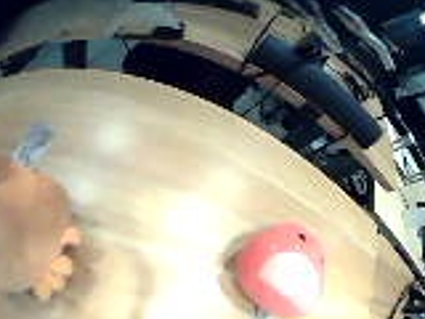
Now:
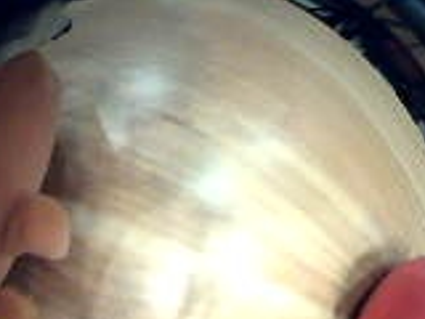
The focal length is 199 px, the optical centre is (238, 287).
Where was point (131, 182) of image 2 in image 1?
[117, 217]
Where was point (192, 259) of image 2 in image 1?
[142, 244]
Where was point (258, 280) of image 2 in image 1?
[172, 251]
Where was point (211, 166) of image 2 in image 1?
[146, 207]
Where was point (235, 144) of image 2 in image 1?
[155, 197]
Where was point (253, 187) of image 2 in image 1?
[165, 213]
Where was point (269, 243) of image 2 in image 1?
[175, 235]
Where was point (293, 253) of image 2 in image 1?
[188, 238]
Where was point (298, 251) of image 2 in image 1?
[191, 237]
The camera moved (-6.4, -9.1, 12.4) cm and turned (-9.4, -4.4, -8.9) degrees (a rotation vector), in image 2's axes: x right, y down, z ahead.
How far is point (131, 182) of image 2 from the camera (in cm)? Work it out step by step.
Match in image 1: (117, 217)
Lens distortion: too large to triangulate
Depth: about 7.6 cm
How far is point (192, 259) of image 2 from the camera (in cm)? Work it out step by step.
Match in image 1: (142, 244)
Lens distortion: too large to triangulate
Depth: about 9.5 cm
